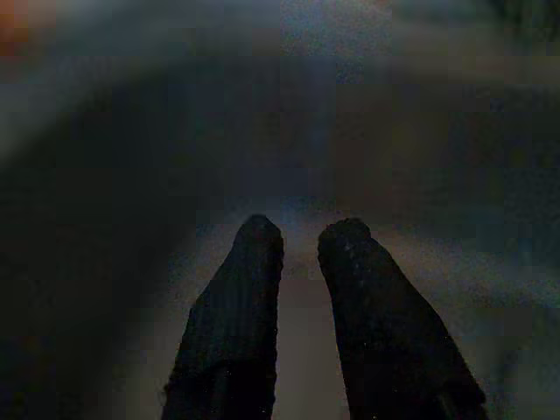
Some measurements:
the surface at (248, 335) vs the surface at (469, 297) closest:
the surface at (248, 335)
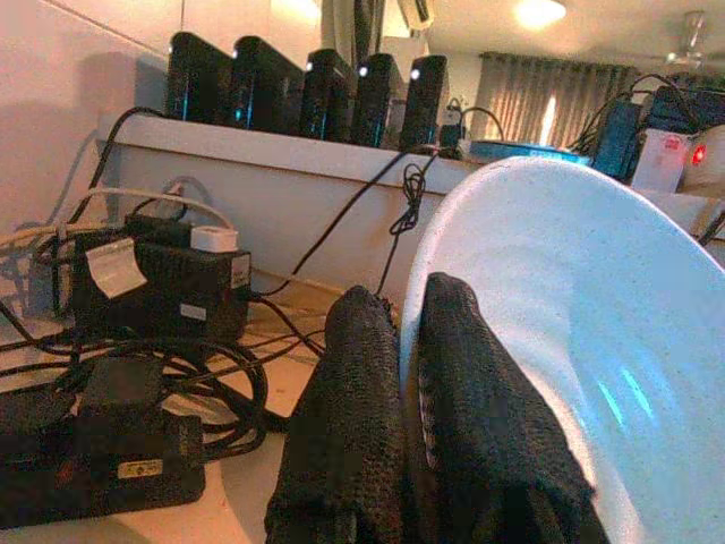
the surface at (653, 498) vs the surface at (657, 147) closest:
the surface at (653, 498)
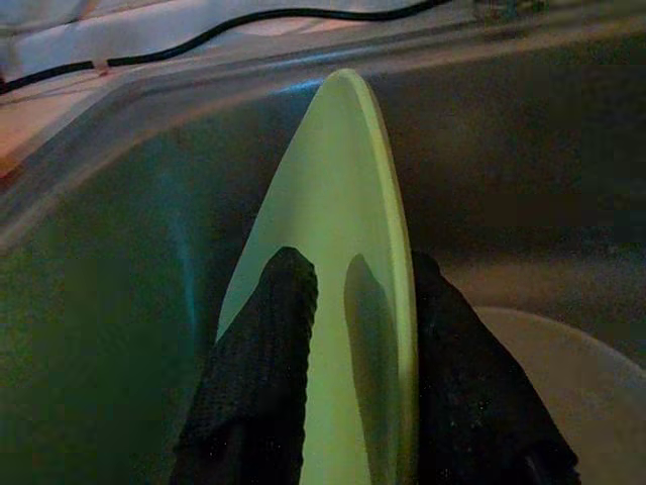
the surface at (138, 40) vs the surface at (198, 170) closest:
the surface at (198, 170)
